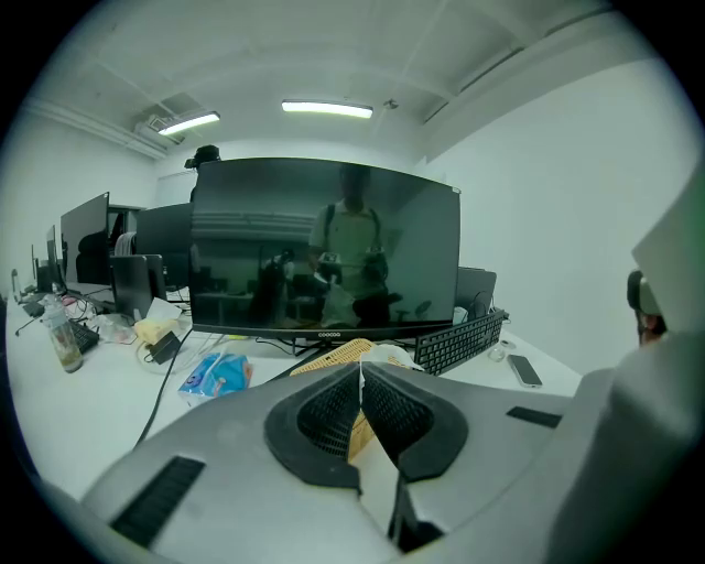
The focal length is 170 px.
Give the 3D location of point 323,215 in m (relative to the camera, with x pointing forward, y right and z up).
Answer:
(0.301, -0.060, 0.125)

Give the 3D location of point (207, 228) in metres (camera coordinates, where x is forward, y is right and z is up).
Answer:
(0.257, -0.291, 0.104)

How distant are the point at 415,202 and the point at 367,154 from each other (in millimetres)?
2853

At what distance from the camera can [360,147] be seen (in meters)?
2.351

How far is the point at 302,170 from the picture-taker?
28.2 cm

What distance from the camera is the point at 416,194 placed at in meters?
0.332

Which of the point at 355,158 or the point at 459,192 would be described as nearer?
the point at 459,192

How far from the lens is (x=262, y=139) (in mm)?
2044

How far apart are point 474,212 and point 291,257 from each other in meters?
1.965

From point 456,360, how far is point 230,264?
0.574m

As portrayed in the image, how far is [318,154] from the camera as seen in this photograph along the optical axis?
229.8cm

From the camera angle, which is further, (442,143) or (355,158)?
(355,158)

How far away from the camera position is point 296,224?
0.963 feet

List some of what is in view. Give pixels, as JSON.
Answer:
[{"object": "tissue", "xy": [389, 356]}, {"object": "box", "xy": [334, 360]}]

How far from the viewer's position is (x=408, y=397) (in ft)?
0.221

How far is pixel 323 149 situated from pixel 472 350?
313.7 cm

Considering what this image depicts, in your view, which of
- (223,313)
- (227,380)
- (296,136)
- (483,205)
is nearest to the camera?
(227,380)

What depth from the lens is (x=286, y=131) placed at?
2.080 metres
